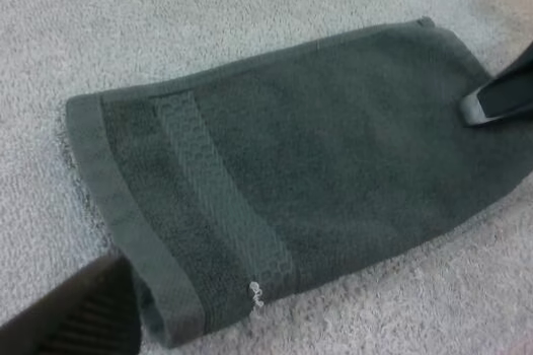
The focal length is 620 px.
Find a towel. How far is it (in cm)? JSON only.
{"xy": [303, 172], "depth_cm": 36.7}
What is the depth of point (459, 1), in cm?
50.1
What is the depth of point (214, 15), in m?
0.41
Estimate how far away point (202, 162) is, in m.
0.34
